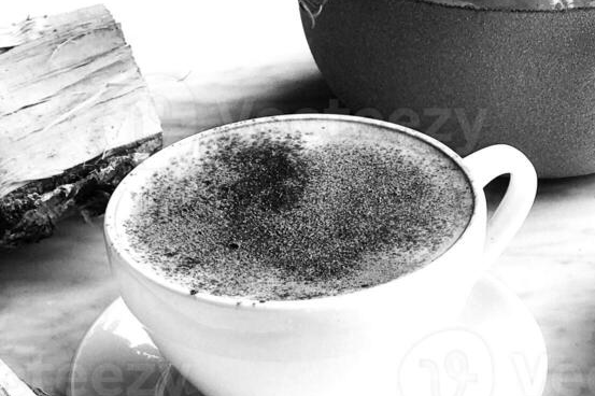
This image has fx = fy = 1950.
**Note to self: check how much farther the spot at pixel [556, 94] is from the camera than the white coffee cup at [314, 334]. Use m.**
By about 0.128 m.

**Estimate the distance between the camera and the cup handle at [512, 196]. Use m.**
0.646 m from the camera.

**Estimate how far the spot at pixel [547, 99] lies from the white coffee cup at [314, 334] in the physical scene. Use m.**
Approximately 0.173 m.

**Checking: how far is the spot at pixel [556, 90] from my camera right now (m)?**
It's roughly 0.680 m from the lens.

